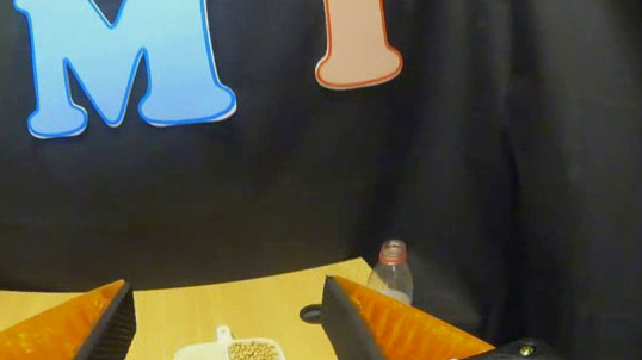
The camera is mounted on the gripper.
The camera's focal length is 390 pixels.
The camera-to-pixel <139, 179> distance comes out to 53.8 centimetres.
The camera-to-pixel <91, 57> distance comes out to 45.5 centimetres.
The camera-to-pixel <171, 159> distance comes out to 54.0 centimetres.
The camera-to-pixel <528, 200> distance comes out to 62.6 centimetres.
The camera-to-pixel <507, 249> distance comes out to 67.0 centimetres.
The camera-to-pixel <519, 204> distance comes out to 64.1 centimetres.
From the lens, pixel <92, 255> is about 56.2 centimetres away.
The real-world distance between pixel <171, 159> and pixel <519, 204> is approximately 60.9 centimetres.
